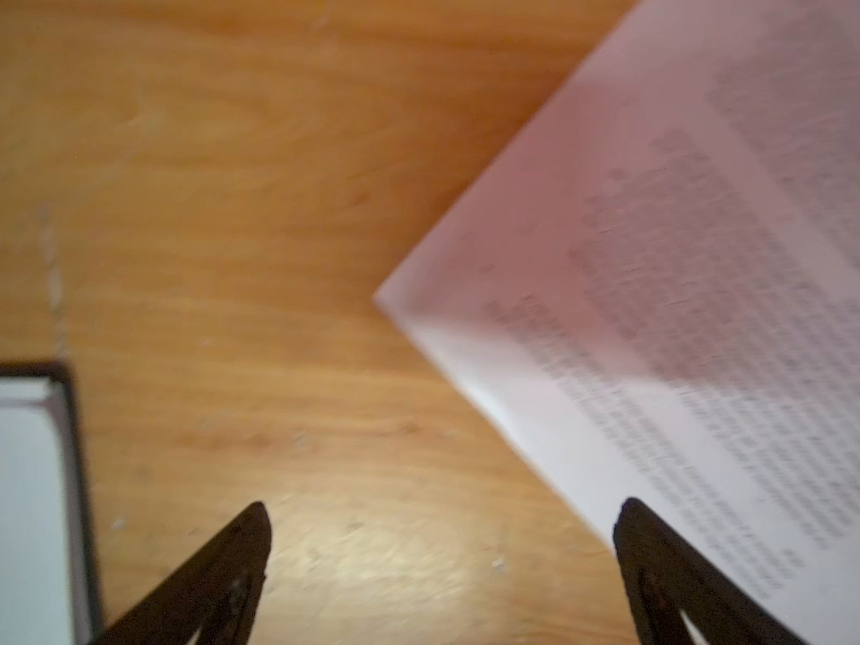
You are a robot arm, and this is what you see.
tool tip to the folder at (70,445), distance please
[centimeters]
15.6cm

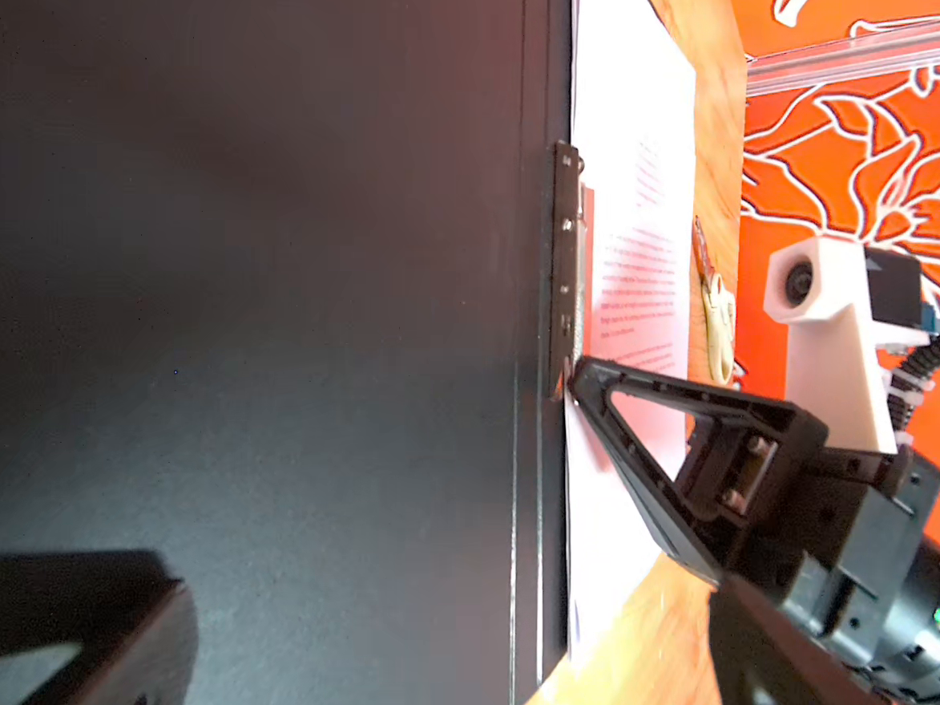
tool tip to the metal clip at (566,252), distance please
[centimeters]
15.5cm

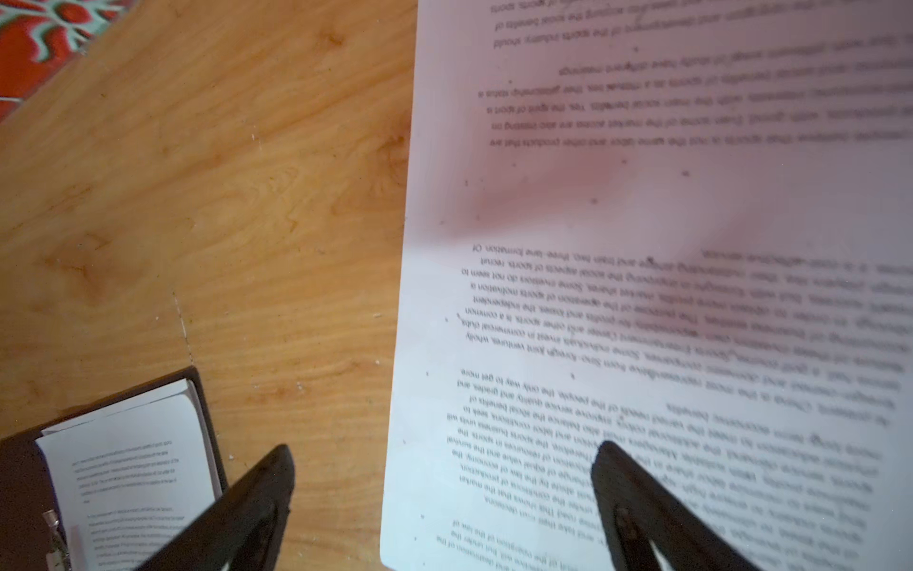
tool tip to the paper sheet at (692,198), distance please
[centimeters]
12.1cm

